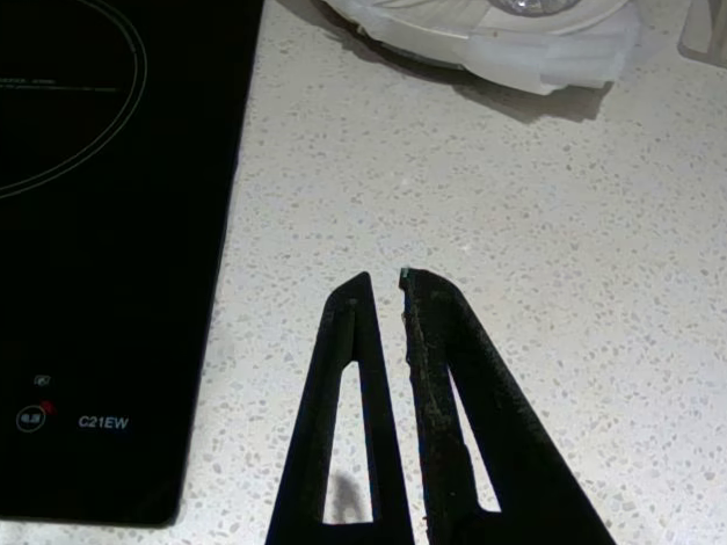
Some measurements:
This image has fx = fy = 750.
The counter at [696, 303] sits 15 inches from the camera.
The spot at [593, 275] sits 15 inches from the camera.
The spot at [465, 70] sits 18 inches from the camera.
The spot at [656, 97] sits 18 inches from the camera.
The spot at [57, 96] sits 17 inches from the camera.
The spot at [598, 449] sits 13 inches from the camera.
